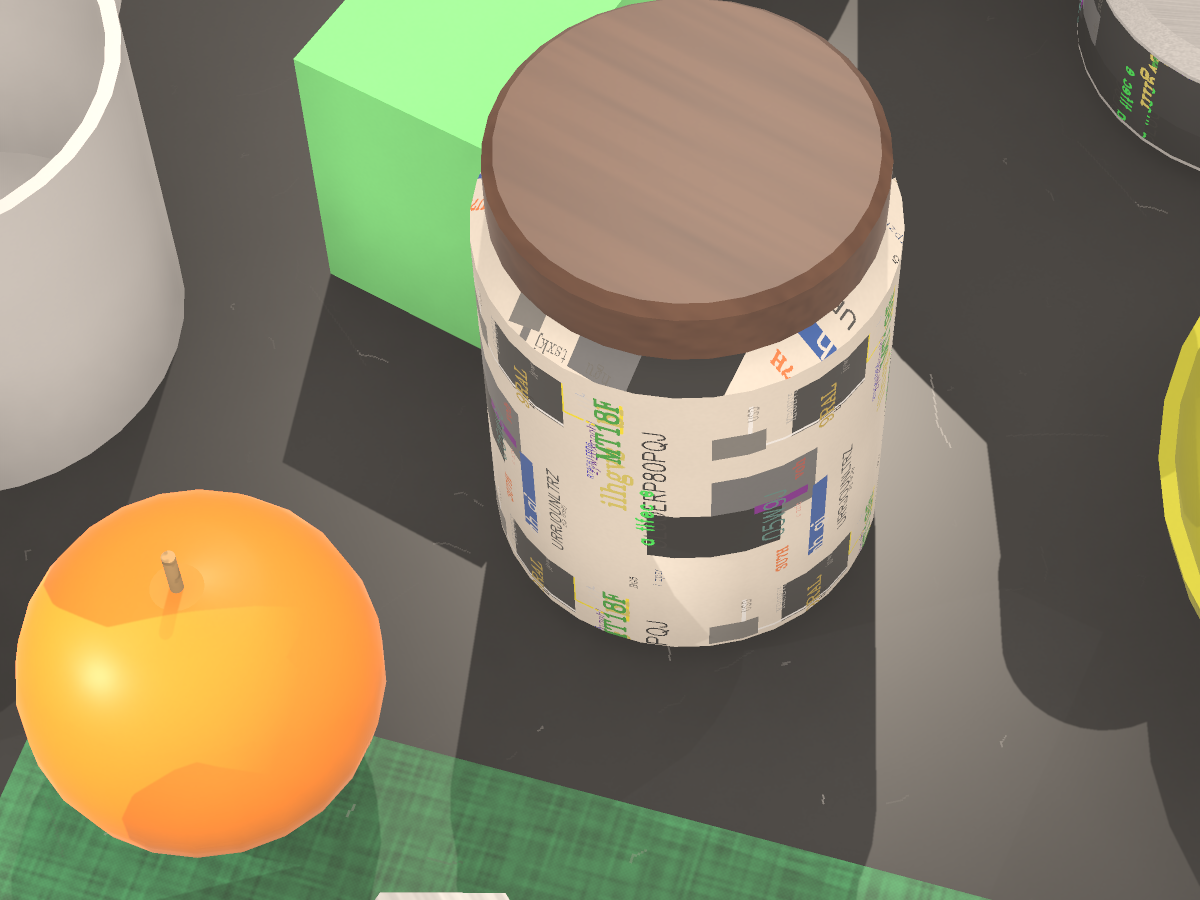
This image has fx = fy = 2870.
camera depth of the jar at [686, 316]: 18.3 inches.
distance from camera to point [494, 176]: 18.9 inches.
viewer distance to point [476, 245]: 19.5 inches.
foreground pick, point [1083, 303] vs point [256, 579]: Point [256, 579].
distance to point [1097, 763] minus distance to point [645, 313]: 3.0 inches.
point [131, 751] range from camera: 19.3 inches.
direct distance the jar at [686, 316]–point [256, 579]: 3.6 inches.
